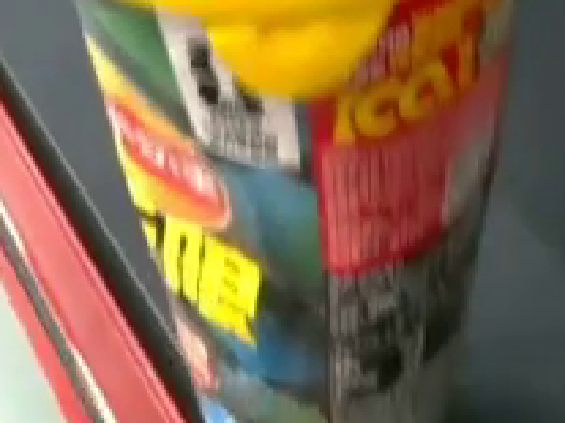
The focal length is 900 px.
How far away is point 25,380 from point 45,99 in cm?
102.8

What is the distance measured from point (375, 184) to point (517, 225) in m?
0.217

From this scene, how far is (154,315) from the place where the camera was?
1.032 feet

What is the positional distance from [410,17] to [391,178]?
29 millimetres

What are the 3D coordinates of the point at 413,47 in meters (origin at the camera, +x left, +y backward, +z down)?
(-0.016, -0.114, -0.020)

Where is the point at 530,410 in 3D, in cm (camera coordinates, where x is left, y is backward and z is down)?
(-7.8, -28.4, 6.4)

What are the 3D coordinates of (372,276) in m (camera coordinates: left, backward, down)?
(-0.015, -0.150, 0.011)

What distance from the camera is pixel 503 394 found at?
0.289m

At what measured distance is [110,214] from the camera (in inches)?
13.66

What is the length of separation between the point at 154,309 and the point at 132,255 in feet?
0.089

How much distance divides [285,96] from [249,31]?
0.011 m

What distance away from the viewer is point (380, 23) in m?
0.109

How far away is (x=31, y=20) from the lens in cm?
43.1

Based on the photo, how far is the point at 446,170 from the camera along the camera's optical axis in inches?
5.42

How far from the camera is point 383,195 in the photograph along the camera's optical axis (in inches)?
5.30

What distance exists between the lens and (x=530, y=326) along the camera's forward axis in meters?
0.306

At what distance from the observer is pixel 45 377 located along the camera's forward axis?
1.327 metres

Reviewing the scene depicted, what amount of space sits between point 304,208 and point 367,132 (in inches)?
0.67
